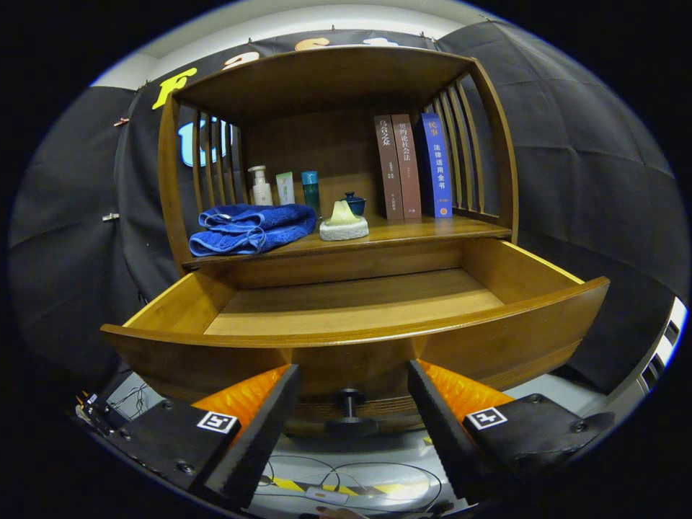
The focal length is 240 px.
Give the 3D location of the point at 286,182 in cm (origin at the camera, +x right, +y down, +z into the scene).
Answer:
(-14.3, -21.5, 52.9)

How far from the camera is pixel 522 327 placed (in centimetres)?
12.3

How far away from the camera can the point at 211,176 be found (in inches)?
16.44

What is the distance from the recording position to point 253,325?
0.329m

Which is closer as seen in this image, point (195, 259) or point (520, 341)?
point (520, 341)

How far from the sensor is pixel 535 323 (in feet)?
0.402

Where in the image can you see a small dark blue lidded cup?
(355, 205)

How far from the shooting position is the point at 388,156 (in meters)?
0.432

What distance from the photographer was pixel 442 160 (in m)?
0.412

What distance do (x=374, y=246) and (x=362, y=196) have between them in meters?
0.357

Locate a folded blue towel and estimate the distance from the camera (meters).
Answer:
[249, 228], 0.337 meters

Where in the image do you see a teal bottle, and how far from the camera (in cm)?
(310, 189), 53.7 cm

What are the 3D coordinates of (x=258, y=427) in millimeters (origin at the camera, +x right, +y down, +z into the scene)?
(-34, 73, 63)

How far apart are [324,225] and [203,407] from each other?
1.065 ft

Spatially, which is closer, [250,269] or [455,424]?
[455,424]

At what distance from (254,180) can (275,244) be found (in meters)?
0.304

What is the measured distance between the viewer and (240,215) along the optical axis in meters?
0.364

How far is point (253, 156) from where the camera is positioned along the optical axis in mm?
592

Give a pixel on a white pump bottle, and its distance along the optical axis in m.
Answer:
(260, 187), 0.523 m

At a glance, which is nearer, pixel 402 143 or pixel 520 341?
pixel 520 341

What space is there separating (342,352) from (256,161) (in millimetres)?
665
